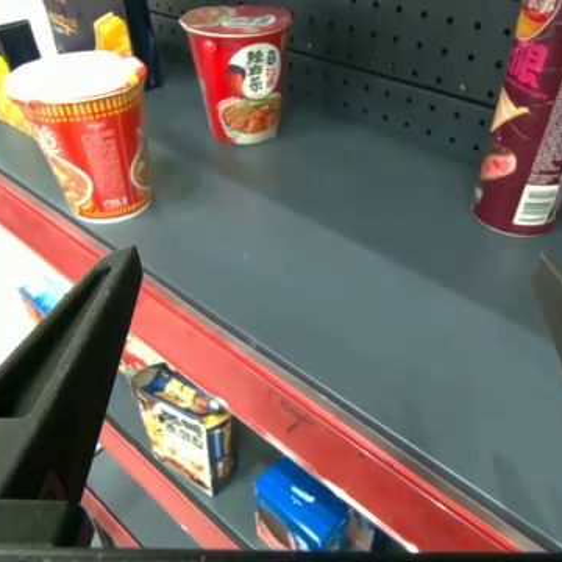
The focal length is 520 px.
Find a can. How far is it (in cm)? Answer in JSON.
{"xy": [75, 91], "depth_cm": 36.9}
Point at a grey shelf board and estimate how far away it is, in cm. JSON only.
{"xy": [308, 233], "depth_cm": 44.0}
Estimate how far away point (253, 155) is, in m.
0.531
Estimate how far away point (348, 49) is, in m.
0.561
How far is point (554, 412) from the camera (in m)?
0.313
